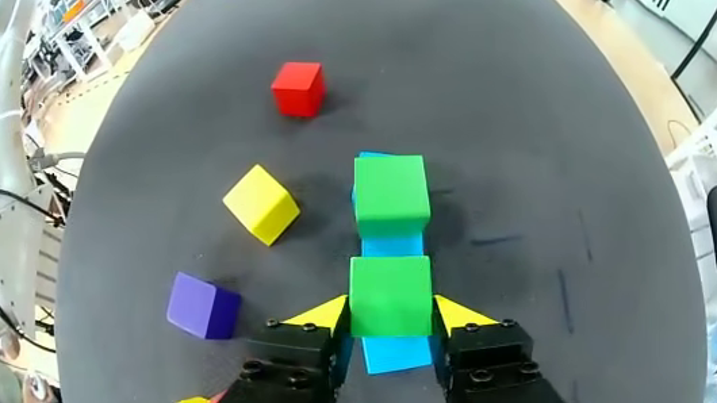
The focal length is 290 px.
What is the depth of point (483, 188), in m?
0.188
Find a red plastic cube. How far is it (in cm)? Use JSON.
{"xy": [298, 87], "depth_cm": 17.9}
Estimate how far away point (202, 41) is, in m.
0.253
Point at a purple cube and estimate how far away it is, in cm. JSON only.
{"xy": [200, 307], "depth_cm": 11.2}
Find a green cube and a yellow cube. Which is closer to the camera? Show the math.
Green cube: pixel (390, 287), depth ≈ 9.6 cm
Yellow cube: pixel (259, 199), depth ≈ 14.1 cm
Depths: 9.6 < 14.1
Closer to the camera: green cube
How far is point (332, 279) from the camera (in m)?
0.155
